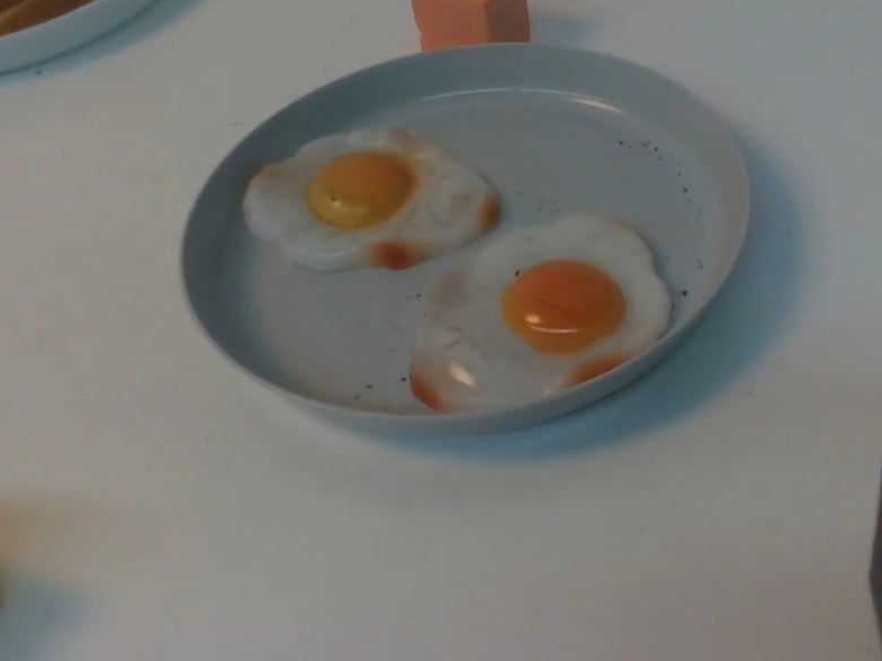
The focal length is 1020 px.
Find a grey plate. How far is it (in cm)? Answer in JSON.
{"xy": [591, 139], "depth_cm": 37.8}
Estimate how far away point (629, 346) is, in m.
0.297
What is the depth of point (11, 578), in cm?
27.2
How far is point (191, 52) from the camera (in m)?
0.464
